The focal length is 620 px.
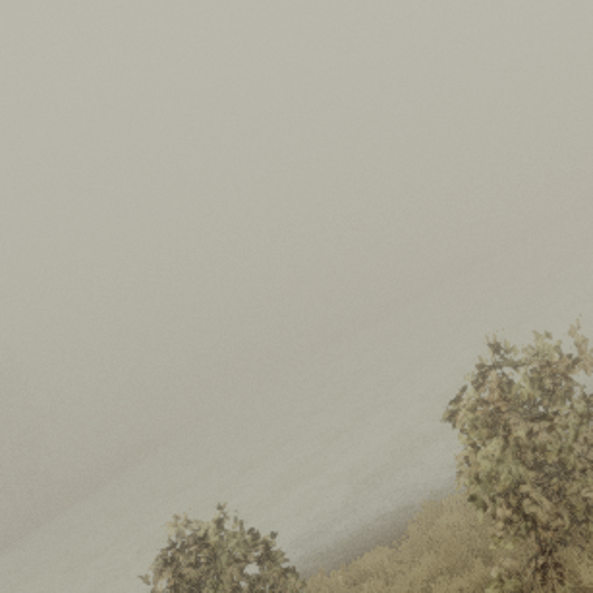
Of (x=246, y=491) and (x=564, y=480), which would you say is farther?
(x=246, y=491)

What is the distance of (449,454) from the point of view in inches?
616

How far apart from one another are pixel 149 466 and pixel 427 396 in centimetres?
2920

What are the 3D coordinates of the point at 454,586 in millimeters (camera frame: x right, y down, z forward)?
(2212, 3870, 9008)

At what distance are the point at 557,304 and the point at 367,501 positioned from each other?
16.2 meters

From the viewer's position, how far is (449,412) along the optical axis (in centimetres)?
874

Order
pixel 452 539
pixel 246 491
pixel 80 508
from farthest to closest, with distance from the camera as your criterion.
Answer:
pixel 80 508, pixel 246 491, pixel 452 539

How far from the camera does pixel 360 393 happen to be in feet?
107

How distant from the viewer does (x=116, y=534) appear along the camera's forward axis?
30291 mm

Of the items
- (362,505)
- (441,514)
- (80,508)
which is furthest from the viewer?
(80,508)

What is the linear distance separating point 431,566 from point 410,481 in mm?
5509

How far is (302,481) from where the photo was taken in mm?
21549

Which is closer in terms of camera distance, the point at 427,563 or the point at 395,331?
the point at 427,563

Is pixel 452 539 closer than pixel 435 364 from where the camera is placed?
Yes

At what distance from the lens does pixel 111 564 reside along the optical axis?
82.4 feet

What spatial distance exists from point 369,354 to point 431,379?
58.4 ft

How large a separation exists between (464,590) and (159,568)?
434 cm

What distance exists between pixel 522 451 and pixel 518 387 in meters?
0.93

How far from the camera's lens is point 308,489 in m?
20.2
